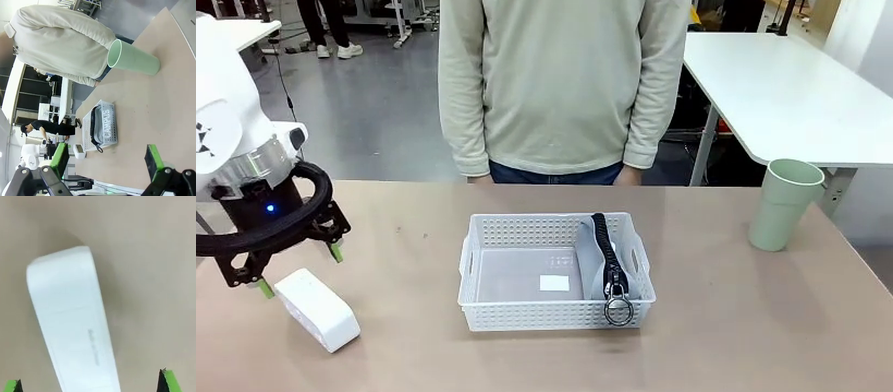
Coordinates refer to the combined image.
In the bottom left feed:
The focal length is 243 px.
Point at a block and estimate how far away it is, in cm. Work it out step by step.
Pixel: (73, 324)
Edges: (43, 338), (107, 324)
Apparent span = √((107 - 43)² + (338 - 324)²) = 66 px
True span ≈ 4.6 cm
Distance from the camera = focal length × true span / apparent span = 243 × 4.6 / 66 = 16.9 cm
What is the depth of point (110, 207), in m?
0.208
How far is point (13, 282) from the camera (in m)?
0.232
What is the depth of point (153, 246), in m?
0.222
